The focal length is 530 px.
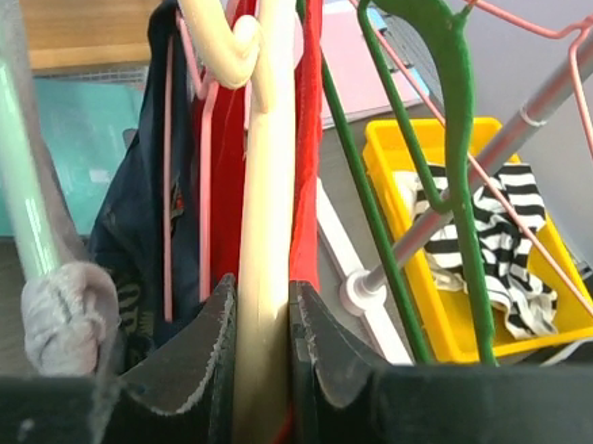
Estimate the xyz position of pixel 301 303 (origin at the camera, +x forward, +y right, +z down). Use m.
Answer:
(0.123, 0.001, 0.019)

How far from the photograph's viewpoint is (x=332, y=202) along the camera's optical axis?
30.88 inches

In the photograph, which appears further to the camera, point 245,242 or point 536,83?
point 536,83

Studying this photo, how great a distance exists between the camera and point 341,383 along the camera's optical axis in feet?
0.250

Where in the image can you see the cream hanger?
[268,167]

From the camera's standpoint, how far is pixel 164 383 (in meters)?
0.078

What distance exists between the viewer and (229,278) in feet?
0.493

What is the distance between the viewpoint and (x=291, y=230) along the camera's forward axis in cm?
14.1

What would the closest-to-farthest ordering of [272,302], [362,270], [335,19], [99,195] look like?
[272,302] < [99,195] < [362,270] < [335,19]

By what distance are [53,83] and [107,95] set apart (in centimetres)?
7.2

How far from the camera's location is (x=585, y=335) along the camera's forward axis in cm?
72.2

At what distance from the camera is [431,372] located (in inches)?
1.39

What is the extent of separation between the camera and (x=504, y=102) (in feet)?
3.167

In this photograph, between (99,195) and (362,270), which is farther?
(362,270)

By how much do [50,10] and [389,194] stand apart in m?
0.480

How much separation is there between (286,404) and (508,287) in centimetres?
67.7

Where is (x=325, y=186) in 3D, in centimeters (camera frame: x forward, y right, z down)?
(79.5, 4.3, -5.3)

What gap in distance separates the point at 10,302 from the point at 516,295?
63.7 cm
